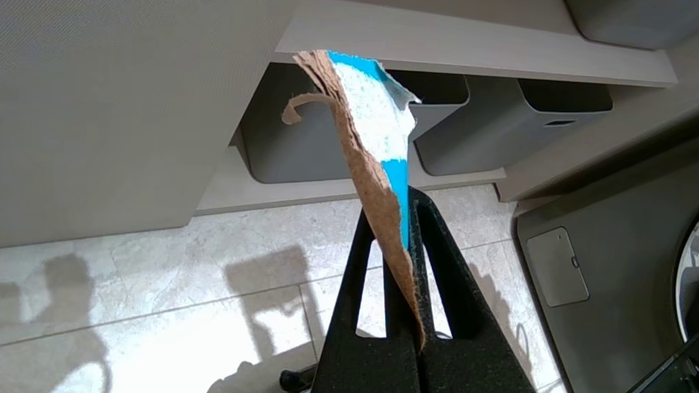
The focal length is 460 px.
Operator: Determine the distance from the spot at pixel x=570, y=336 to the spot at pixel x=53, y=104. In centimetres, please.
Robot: 101.5 centimetres
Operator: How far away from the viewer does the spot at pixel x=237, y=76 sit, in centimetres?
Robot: 40.5 centimetres
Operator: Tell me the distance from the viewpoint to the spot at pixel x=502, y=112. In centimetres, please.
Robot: 77.8 centimetres
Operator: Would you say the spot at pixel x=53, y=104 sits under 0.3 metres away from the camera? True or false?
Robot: false
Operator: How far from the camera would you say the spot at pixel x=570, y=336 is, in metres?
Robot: 0.984 metres
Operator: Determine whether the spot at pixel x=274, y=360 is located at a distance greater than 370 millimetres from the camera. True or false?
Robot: true
